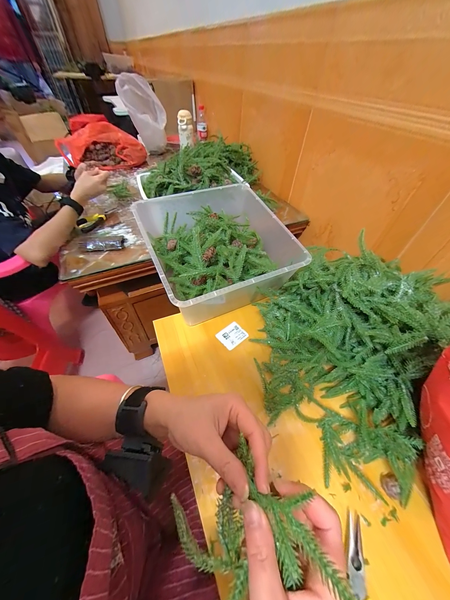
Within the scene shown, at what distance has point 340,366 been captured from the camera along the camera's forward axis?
37.2cm

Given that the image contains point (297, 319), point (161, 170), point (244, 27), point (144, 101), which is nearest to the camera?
point (297, 319)

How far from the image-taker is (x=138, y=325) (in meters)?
0.791

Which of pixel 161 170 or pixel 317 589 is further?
pixel 161 170

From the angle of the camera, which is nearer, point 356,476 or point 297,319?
point 356,476

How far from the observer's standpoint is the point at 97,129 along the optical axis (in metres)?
1.082

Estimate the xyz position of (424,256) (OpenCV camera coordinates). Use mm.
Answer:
(449, -97, 472)

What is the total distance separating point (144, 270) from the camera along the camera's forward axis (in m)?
0.607

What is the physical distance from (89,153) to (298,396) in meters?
1.368

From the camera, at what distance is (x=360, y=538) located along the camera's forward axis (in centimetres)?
26.7

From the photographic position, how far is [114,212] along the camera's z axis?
75.5 centimetres

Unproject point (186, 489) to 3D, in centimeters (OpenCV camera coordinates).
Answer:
(-6.3, 31.4, 34.9)

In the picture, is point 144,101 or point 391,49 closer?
point 391,49

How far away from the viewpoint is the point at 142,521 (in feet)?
1.067

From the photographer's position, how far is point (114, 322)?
737 mm

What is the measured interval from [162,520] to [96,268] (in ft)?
1.771

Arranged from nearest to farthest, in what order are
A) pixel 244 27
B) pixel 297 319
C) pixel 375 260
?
pixel 375 260, pixel 297 319, pixel 244 27

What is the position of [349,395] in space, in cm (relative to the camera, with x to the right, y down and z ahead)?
(22.9, 17.6, 38.7)

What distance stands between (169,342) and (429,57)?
29.20 inches

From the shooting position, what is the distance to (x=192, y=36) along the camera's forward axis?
1.280m

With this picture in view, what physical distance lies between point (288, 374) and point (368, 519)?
0.205m

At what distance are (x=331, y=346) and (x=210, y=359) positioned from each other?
22.6cm

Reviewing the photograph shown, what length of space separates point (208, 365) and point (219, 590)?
0.279 meters
